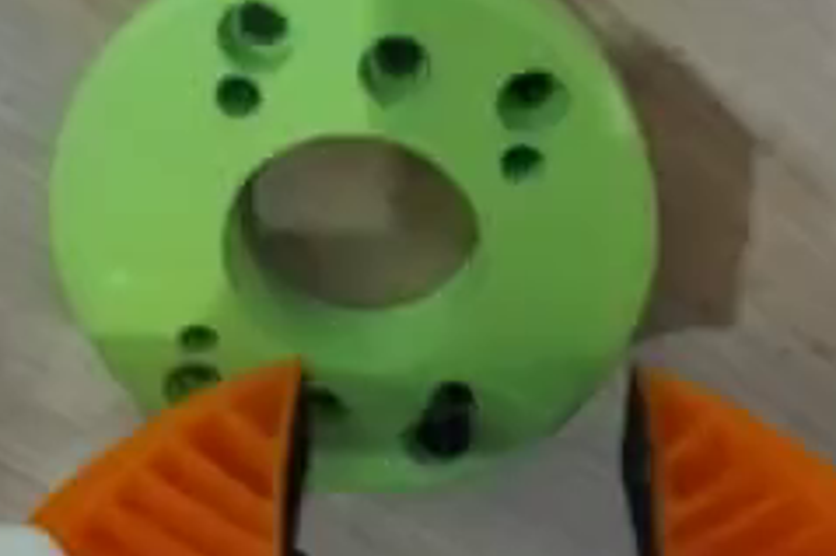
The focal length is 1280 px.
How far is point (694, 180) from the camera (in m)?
0.209
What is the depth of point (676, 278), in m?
0.218
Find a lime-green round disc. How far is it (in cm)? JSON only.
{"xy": [243, 68], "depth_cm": 17.7}
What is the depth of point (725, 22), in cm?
19.6
